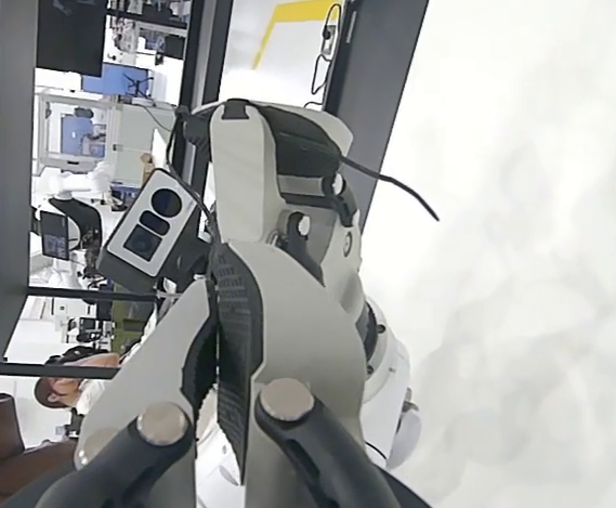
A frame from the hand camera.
How far do you reckon pixel (382, 256) is from pixel (286, 156), in millimeters? Roughly is fine.
Answer: It comes to 375 millimeters.
Tell me the distance between pixel (257, 57) and pixel (482, 338). Measure in millimeters. Roughly is fine.
Answer: Estimated: 2685 millimeters.
What's the distance from my viewpoint to pixel (257, 57), in millimeters? Roughly is fine.
Answer: I'd say 2815 millimeters.
Pixel (555, 264) to pixel (353, 405), how far, in millimeters? Roughly is fine.
Answer: Close to 296 millimeters.
What is the depth value of pixel (555, 264), in millimeters? Roughly is fine.
Answer: 349 millimeters.
Which object, pixel (286, 156) or pixel (382, 256), has more distance to the camera?
Answer: Pixel (382, 256), I'd say.
